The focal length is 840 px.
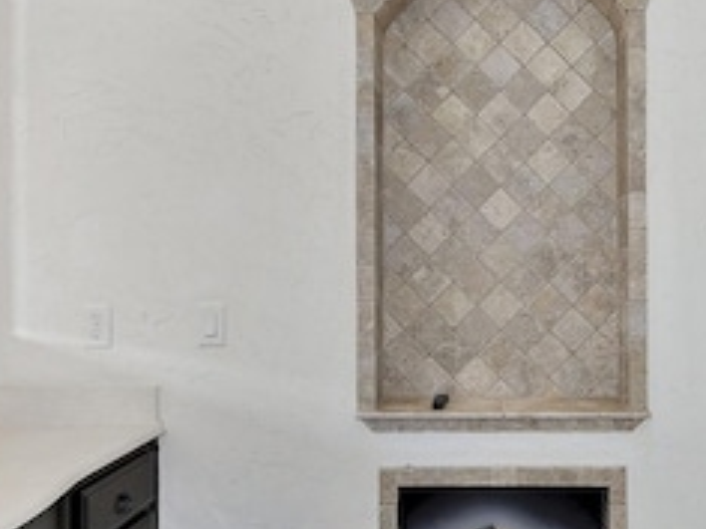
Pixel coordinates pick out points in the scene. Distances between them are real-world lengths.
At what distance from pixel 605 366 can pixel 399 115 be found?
40.9 inches

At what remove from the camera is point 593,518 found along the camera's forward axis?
243 cm

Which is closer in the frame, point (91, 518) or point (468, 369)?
point (91, 518)

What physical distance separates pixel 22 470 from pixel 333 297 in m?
0.90

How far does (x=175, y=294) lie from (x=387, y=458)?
78cm

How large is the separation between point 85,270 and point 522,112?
4.59 ft

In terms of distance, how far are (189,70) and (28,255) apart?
0.72 m

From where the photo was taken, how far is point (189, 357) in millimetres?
2545

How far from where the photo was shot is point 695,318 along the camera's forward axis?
2.30 m

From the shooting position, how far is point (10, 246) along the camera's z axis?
263 centimetres

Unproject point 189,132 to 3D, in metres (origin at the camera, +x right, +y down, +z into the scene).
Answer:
(-0.45, -0.37, 2.56)

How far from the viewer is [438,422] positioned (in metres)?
2.39

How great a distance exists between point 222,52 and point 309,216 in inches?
21.1

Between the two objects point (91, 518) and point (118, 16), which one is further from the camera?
point (118, 16)

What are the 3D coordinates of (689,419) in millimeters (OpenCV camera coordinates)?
(983, 453, 2301)

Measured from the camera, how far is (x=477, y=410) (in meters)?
2.42

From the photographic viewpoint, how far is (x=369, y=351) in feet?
8.02

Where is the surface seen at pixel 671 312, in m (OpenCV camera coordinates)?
(0.93, 0.14, 2.32)

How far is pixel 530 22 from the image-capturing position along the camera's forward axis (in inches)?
104

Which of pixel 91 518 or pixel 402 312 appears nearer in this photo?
pixel 91 518

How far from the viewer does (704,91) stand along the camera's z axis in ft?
7.61
